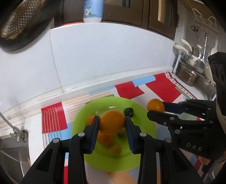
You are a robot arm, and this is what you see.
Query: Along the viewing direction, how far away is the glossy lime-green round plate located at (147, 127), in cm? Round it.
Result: 21 cm.
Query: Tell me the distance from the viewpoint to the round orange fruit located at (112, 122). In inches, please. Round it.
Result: 4 in.
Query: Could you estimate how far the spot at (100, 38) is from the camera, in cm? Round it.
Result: 21 cm.
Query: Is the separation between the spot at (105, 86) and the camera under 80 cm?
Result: Yep.
